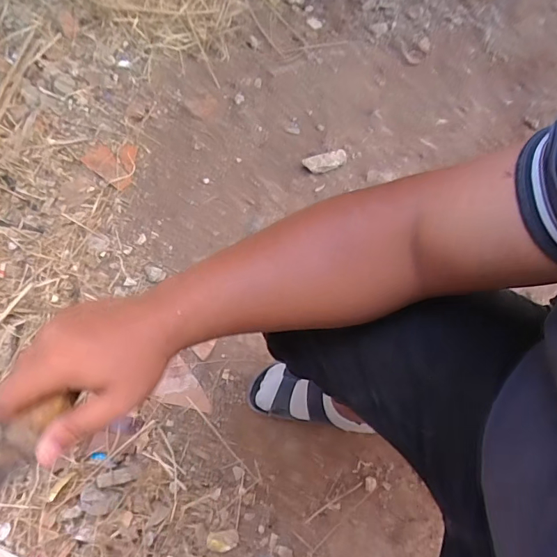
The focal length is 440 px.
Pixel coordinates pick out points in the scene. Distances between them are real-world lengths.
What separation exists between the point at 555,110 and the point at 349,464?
98.9 centimetres

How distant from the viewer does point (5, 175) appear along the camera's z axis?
1.023m

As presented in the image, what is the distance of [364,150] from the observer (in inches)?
40.36

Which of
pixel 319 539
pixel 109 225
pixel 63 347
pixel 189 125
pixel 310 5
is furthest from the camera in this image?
pixel 310 5

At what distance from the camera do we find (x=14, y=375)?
11.64 inches

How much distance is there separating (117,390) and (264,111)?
0.974 m

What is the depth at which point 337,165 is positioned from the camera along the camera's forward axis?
994 millimetres

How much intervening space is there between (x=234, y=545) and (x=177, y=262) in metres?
0.556

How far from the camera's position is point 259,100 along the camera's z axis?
1159mm

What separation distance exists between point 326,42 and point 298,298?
1.125 meters

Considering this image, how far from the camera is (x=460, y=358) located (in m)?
0.405

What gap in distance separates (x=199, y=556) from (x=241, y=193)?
0.724 m

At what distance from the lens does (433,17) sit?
1188mm

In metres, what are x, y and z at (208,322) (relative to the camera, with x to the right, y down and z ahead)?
(-0.055, 0.035, 0.341)

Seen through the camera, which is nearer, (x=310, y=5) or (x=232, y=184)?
(x=232, y=184)

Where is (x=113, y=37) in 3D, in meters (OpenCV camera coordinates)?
(-0.510, -0.745, 1.345)

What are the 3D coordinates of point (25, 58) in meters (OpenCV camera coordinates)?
(-0.738, -0.642, 1.270)

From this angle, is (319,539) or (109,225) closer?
(319,539)

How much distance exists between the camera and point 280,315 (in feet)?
1.158

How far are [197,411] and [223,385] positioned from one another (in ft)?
0.222

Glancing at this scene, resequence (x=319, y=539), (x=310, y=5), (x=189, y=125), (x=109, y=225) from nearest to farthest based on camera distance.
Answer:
(x=319, y=539), (x=109, y=225), (x=189, y=125), (x=310, y=5)

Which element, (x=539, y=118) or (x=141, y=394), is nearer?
(x=141, y=394)

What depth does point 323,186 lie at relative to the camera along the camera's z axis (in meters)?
1.003
